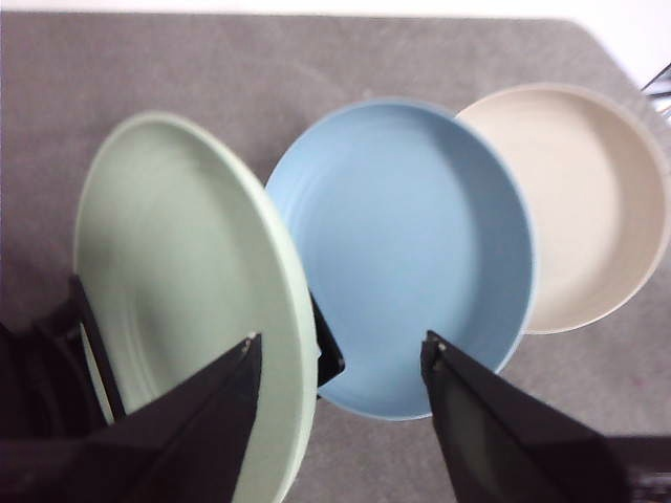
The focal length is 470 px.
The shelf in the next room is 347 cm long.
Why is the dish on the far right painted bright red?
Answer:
It isn't red; the dish on the far right is a plain beige or cream colour.
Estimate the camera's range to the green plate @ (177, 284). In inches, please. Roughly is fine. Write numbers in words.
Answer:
Ten inches.
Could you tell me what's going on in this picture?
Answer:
Three round, plain dishes in soft pastel colours are seen from above on a grey-brown surface. One of them is tilted up on its edge between dark gripper parts, while the other two lie beside it. Blurry black shapes fill the bottom of the view.
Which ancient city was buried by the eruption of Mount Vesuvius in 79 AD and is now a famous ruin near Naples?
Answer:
Pompeii
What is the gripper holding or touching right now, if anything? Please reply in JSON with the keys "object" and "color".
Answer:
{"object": "plate", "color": "pale green"}
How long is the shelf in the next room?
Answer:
The shelf in the next room is 347 cm long.
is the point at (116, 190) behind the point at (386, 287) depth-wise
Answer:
Nope.
